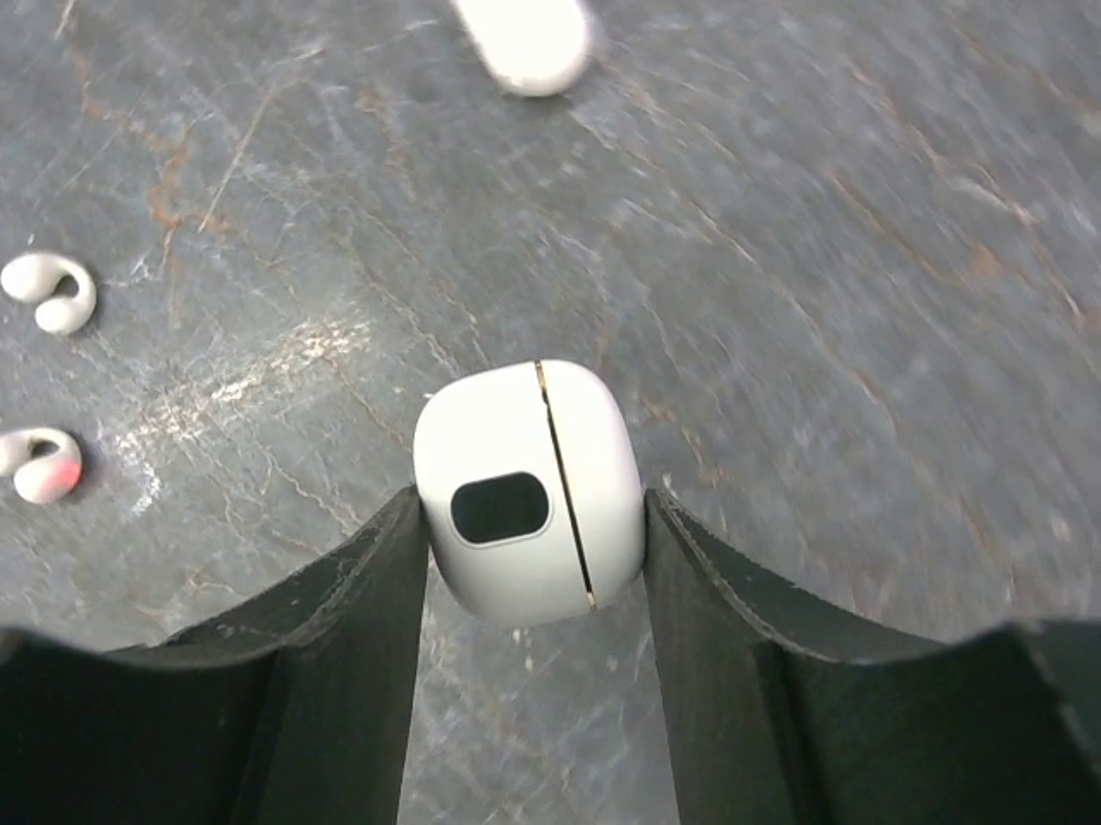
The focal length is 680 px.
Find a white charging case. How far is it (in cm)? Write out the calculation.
Position in the image: (528, 488)
Edges: (500, 370), (562, 617)
Apparent size = sqrt((562 - 500)**2 + (617 - 370)**2) = 255 px
True size ~ 5.1 cm
Distance from the camera = focal length * true size / apparent size = 680 * 5.1 / 255 = 13.6 cm
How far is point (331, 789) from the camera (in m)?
0.075
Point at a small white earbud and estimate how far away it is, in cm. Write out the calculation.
Position in the image: (31, 275)
Edges: (36, 303), (76, 263)
Apparent size = sqrt((76 - 36)**2 + (303 - 263)**2) = 57 px
True size ~ 1.9 cm
Distance from the camera = focal length * true size / apparent size = 680 * 1.9 / 57 = 22.7 cm
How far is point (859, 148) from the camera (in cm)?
26.0
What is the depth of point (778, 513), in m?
0.242
